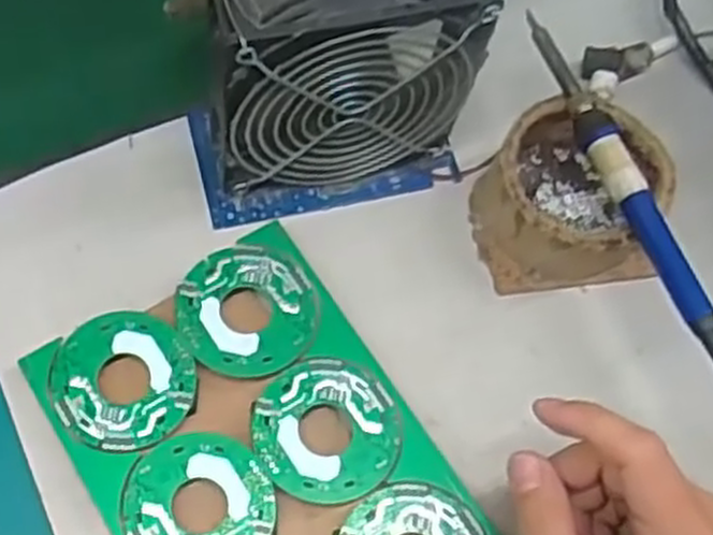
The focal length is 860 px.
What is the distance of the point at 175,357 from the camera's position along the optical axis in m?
0.41

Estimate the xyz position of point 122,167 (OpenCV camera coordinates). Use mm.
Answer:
(-126, -54, 459)

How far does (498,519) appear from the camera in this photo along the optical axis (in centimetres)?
39.7

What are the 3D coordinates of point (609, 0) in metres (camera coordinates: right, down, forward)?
(0.140, -0.149, 0.532)

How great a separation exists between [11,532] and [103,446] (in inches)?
2.32

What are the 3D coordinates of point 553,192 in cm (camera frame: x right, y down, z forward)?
(10.3, -3.8, 48.3)

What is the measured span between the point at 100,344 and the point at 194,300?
5.2 cm

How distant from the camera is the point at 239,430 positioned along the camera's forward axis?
395 millimetres

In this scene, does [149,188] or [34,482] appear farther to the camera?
[149,188]

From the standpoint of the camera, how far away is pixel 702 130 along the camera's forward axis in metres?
0.51

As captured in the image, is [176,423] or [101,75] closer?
[176,423]

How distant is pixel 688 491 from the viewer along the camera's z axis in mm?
343

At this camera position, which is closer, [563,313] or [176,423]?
[176,423]

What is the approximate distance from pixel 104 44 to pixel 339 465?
300 millimetres

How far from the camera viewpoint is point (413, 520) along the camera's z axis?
389mm

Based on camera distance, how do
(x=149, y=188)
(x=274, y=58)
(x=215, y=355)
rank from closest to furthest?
(x=274, y=58) → (x=215, y=355) → (x=149, y=188)

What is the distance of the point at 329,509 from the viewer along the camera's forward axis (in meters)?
0.39

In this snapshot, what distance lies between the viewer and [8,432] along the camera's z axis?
390 mm

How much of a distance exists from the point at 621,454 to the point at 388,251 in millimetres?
167

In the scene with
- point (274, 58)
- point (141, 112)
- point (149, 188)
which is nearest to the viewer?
point (274, 58)

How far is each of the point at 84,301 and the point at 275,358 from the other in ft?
0.33

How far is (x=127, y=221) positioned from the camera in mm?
446

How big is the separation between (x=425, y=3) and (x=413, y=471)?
0.671 feet
